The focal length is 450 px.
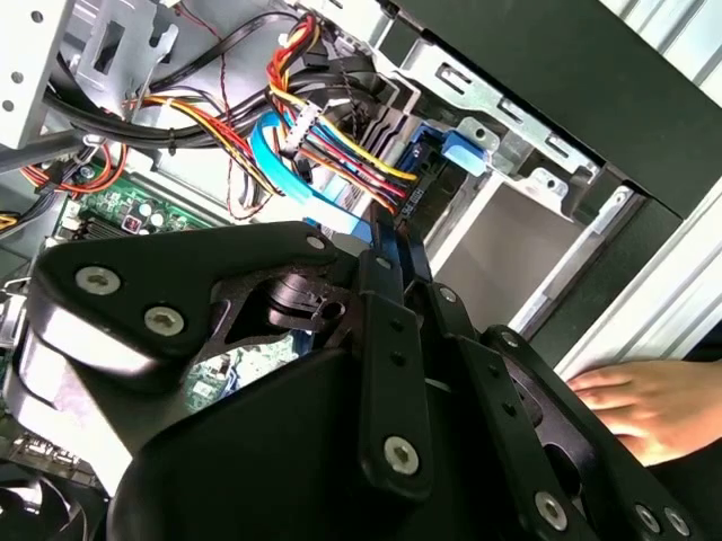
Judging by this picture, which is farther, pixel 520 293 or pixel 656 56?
pixel 520 293

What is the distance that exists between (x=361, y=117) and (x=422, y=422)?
0.24 m

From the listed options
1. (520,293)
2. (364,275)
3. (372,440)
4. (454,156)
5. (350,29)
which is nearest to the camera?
(372,440)

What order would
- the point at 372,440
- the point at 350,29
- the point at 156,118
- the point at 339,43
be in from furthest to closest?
the point at 156,118 > the point at 339,43 > the point at 350,29 > the point at 372,440

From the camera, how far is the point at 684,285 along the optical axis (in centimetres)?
39.1

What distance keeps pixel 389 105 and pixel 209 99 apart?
0.379 ft

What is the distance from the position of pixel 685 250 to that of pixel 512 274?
24.1 cm

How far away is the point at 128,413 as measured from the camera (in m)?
0.07

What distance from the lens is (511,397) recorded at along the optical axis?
0.09m

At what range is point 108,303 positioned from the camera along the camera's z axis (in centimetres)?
6.7

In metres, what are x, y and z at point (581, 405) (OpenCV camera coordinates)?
(0.053, 0.033, 0.106)

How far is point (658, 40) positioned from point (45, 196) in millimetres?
437

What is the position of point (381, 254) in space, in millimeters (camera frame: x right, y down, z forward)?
(6, -4, 130)

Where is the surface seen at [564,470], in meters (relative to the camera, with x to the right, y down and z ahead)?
(0.045, 0.044, 0.097)

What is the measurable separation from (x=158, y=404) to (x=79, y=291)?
0.02 m

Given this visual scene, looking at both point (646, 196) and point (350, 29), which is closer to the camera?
point (350, 29)

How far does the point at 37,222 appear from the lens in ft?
1.04

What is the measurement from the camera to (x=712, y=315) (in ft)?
1.33

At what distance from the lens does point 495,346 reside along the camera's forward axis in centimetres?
11.8

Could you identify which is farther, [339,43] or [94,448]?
[339,43]

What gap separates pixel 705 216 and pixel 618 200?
0.27 m

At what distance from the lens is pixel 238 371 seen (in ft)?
1.21

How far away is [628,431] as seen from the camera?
0.38 metres
